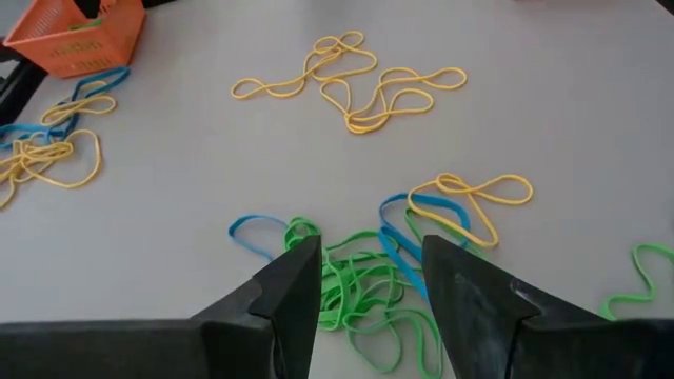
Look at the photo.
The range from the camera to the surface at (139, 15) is 46cm.
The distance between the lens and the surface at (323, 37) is 40cm.
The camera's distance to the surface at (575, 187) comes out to 25cm.
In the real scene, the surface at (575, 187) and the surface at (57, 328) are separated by 30cm, point to point.
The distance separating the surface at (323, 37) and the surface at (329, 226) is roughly 25cm.
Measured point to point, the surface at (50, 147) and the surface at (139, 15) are 23cm apart.
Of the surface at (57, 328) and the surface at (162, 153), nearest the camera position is the surface at (57, 328).
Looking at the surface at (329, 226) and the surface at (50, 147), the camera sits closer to the surface at (329, 226).
